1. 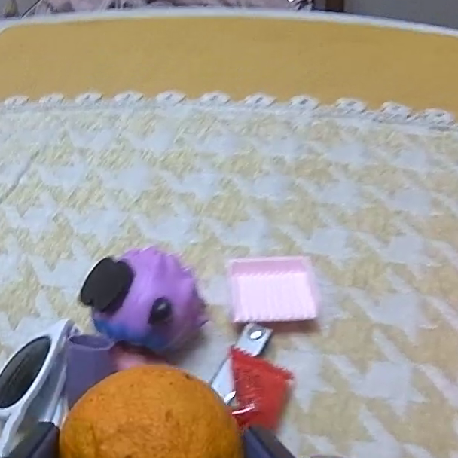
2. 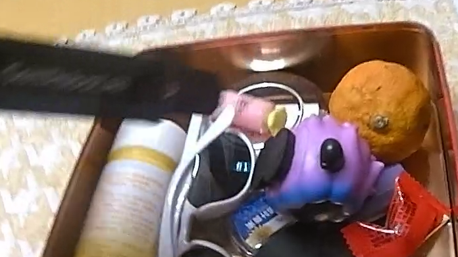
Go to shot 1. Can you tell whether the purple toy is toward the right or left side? left
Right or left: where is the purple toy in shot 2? right
